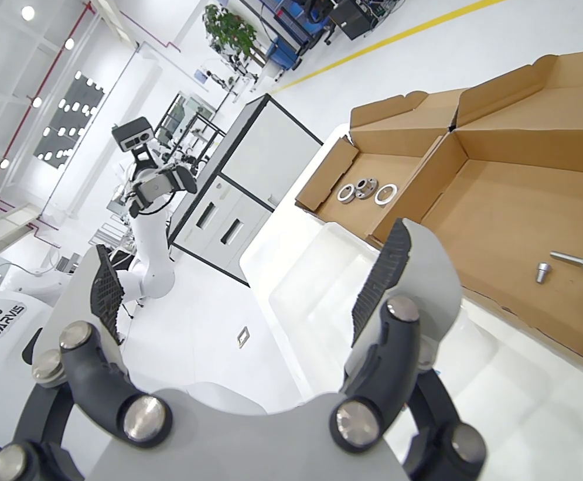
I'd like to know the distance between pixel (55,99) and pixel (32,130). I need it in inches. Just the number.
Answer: 28.2
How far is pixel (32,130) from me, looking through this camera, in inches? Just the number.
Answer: 174.5
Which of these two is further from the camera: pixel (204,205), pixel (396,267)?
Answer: pixel (204,205)
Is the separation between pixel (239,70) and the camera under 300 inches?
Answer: yes
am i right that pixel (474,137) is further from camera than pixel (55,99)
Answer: no
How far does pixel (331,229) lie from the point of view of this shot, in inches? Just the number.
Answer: 21.1
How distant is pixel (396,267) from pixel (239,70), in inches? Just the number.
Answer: 237.7
